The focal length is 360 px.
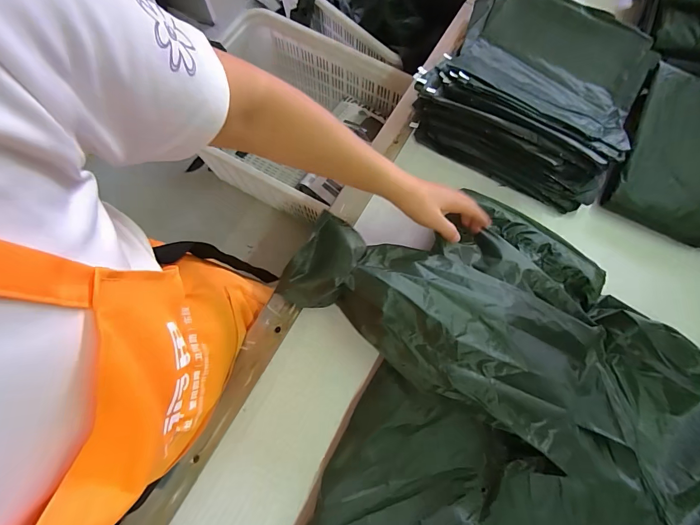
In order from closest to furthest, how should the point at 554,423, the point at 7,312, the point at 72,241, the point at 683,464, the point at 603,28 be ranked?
the point at 7,312 → the point at 72,241 → the point at 554,423 → the point at 683,464 → the point at 603,28

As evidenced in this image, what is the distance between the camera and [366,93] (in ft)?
4.272

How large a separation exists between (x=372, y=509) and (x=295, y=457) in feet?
0.348

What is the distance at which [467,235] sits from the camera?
0.511 metres

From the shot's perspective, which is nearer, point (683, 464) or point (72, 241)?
point (72, 241)

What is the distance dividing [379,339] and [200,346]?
19.9 cm

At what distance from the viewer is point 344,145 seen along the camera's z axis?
378mm

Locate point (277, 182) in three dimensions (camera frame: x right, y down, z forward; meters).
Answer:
(-0.210, -0.236, 1.046)

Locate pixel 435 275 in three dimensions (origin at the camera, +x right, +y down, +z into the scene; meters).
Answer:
(0.107, 0.015, 0.434)

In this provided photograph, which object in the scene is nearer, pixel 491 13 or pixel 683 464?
pixel 683 464

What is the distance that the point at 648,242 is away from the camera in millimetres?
561

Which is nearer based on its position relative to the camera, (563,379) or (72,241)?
(72,241)

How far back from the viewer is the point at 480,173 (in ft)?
1.938

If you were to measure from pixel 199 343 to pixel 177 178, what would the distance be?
4.238 ft

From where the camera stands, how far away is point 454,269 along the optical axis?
0.440 metres

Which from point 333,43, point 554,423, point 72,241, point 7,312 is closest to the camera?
point 7,312

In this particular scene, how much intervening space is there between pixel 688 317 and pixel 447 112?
503 mm

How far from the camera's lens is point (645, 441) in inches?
18.21

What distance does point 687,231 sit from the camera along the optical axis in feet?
1.750

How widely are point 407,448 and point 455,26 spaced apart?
0.766m

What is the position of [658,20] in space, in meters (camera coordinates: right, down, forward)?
(0.563, -0.443, 0.600)

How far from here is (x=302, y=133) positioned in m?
0.358

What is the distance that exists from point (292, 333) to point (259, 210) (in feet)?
3.544
